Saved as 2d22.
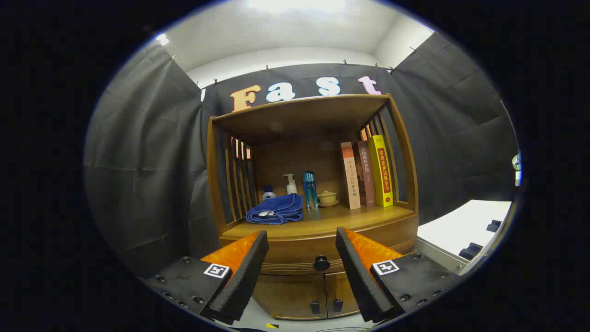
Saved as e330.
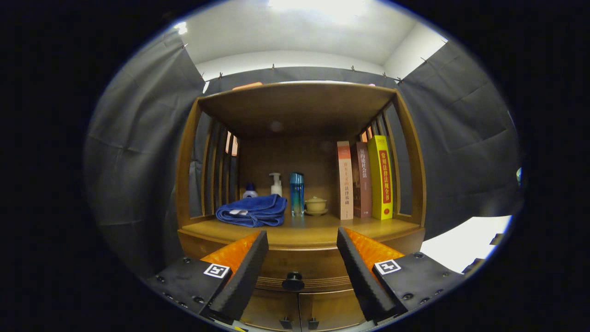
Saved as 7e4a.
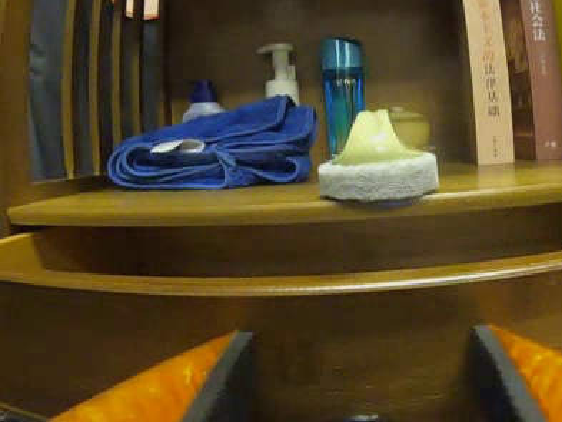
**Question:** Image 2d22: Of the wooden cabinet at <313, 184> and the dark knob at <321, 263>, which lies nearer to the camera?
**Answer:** the dark knob

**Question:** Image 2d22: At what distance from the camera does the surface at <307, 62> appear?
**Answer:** about 123.4 cm

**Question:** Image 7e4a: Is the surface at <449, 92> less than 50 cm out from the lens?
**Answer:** nope

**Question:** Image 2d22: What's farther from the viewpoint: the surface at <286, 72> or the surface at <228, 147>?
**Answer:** the surface at <286, 72>

